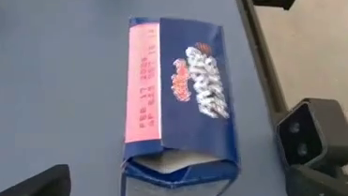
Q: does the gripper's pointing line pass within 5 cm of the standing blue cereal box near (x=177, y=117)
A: Yes
